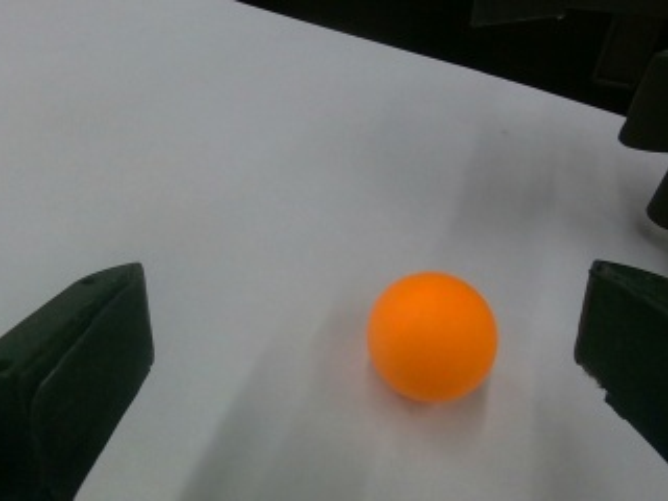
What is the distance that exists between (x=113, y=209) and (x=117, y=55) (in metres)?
0.160

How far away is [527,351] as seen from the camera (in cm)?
17.3

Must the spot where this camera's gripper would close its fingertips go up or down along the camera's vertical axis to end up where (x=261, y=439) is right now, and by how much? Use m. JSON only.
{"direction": "down", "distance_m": 0.049}

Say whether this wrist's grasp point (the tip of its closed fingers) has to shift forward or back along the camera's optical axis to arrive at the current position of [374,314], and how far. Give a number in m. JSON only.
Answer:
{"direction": "forward", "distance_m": 0.028}

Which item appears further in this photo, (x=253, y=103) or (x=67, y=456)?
(x=253, y=103)

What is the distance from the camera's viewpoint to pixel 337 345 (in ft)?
0.534

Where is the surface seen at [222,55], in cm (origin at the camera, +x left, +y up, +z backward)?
(7.9, 13.9, -31.8)

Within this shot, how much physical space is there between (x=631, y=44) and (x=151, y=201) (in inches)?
8.38

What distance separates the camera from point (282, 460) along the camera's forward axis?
132 mm

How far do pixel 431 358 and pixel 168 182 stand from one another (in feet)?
0.486

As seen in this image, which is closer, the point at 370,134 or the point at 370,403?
the point at 370,403

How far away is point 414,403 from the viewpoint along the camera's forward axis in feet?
0.496

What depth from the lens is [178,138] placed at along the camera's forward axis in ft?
0.782

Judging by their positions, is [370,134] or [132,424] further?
[370,134]

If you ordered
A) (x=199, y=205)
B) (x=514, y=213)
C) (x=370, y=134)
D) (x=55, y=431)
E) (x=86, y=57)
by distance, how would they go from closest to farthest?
(x=55, y=431), (x=199, y=205), (x=514, y=213), (x=370, y=134), (x=86, y=57)

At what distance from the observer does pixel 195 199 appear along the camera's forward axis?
8.12 inches

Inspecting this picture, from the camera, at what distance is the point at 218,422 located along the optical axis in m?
0.137

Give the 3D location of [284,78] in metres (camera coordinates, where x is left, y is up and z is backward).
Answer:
(0.033, 0.116, -0.305)

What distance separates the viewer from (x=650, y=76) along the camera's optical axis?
10.6 centimetres

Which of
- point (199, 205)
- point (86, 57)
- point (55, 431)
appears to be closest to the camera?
point (55, 431)

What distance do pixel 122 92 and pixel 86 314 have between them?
0.779 ft

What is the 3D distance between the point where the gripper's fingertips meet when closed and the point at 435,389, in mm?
45

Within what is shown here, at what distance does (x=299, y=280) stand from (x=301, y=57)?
8.55 inches

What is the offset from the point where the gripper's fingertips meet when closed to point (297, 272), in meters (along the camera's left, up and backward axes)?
(0.020, -0.001, -0.070)

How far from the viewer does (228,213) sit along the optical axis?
20.3cm

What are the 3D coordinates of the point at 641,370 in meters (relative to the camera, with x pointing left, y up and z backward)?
(-0.047, -0.018, -0.070)

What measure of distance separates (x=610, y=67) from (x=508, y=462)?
0.548ft
